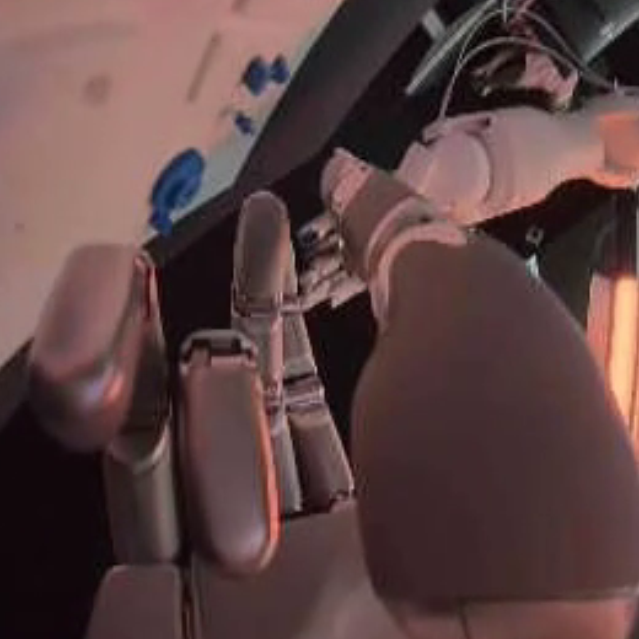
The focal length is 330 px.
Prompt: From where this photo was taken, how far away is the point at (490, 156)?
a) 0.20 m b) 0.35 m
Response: b) 0.35 m

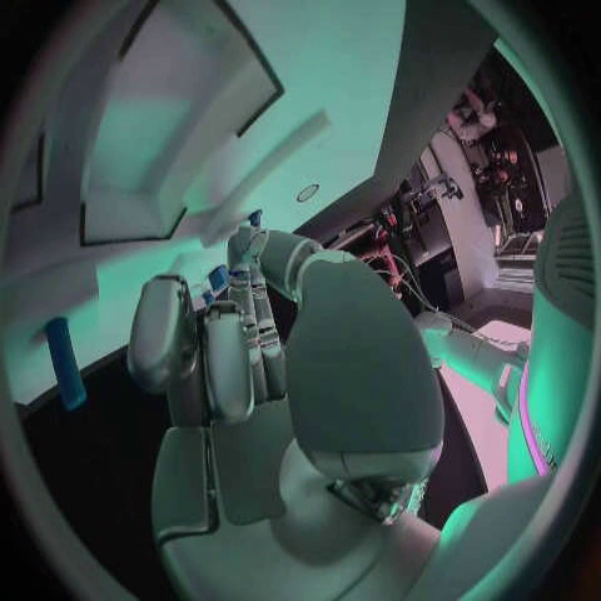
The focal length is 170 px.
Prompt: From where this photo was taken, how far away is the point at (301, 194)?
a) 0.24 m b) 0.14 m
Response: b) 0.14 m

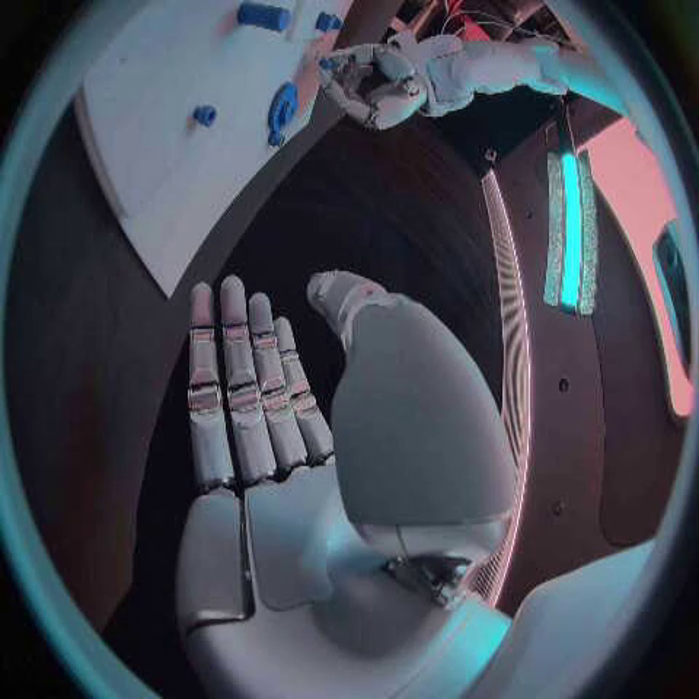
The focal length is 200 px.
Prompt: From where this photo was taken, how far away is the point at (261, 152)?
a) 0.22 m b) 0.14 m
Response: a) 0.22 m

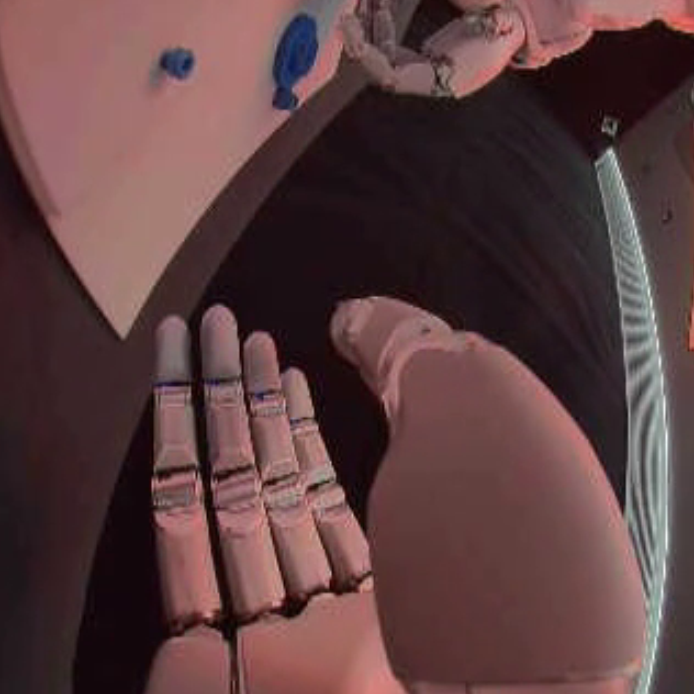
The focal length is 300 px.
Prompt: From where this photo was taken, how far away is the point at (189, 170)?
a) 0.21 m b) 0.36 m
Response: a) 0.21 m

